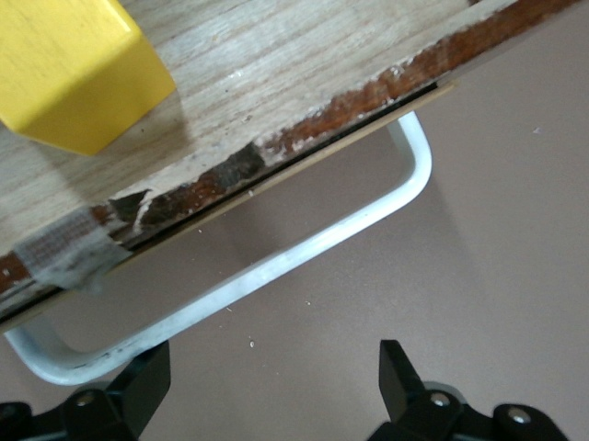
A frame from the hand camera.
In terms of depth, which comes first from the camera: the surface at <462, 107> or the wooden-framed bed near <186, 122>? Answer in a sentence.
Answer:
I can't find the wooden-framed bed in this picture.
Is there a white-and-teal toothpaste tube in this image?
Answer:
nope
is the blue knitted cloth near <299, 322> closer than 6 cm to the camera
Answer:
I can't spot any blue knitted cloth.
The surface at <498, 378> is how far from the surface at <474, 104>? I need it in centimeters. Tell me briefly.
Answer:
Just about 22.6 cm.
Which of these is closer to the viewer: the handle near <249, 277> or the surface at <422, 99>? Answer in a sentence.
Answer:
The surface at <422, 99> is the nearer one.
